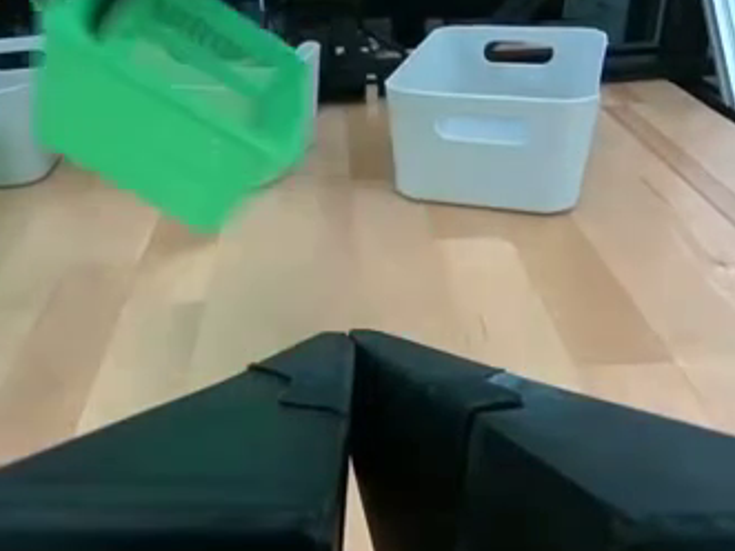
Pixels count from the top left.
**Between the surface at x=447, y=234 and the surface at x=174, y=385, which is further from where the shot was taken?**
The farther one is the surface at x=447, y=234.

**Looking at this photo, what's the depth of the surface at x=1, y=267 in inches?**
It's roughly 17.8 in from the lens.

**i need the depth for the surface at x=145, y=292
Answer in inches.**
16.6 in, roughly.

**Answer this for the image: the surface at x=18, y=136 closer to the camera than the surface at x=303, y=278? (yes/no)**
no

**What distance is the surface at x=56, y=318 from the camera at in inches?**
Roughly 15.8 in from the viewpoint.

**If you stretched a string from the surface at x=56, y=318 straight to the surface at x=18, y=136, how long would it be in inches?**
Looks like 8.3 in.

